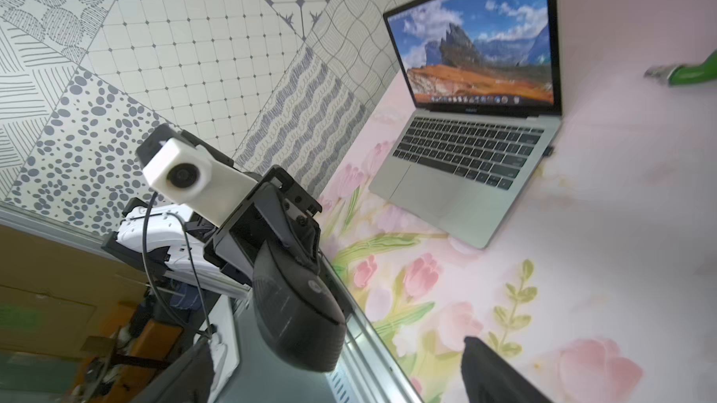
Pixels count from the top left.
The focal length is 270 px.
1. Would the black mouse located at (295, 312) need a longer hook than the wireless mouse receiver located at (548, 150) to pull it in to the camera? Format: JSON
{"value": "no"}
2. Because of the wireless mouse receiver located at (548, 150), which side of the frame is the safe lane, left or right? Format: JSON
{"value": "left"}
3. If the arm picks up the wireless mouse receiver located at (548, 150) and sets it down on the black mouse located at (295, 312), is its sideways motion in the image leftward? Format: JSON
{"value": "yes"}
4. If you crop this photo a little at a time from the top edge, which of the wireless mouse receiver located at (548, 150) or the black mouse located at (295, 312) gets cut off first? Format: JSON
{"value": "the wireless mouse receiver"}
